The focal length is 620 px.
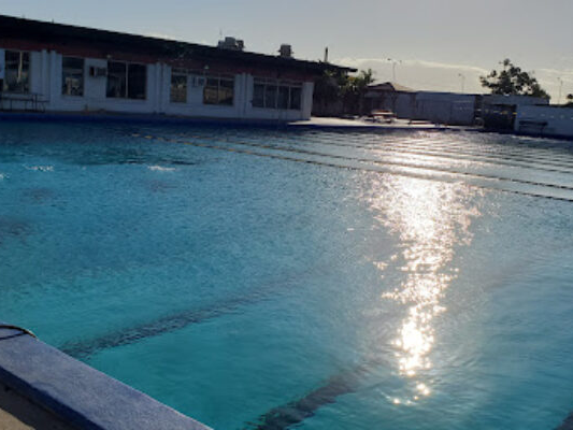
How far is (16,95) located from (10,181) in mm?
15962

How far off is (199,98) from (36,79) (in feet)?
26.3

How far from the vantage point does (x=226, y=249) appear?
21.6 feet

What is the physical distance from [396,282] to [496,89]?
76.0 meters

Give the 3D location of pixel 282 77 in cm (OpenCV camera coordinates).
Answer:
(-23, -741, 3369)

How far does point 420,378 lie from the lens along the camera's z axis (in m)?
3.87

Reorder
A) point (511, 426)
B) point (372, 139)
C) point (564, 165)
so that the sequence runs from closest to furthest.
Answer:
point (511, 426) < point (564, 165) < point (372, 139)

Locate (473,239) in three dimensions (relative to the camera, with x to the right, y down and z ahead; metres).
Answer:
(2.37, 0.31, 7.85)

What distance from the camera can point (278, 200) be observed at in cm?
974

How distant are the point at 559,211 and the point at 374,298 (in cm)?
634

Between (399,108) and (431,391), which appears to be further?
(399,108)

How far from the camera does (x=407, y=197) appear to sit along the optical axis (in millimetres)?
10891

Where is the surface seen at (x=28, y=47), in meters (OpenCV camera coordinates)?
(-9.84, -6.38, 23.93)

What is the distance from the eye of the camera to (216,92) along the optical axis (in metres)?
31.1

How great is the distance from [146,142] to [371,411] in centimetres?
1514

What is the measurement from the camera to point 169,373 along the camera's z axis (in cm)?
379

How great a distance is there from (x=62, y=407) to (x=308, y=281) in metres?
3.46

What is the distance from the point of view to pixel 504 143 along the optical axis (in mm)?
28308

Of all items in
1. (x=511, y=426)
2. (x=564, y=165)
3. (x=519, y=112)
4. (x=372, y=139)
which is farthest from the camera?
(x=519, y=112)

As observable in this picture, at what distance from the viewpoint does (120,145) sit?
53.4ft

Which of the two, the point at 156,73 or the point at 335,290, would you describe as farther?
the point at 156,73

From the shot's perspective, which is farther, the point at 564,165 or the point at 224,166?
the point at 564,165

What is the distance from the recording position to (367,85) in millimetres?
55150
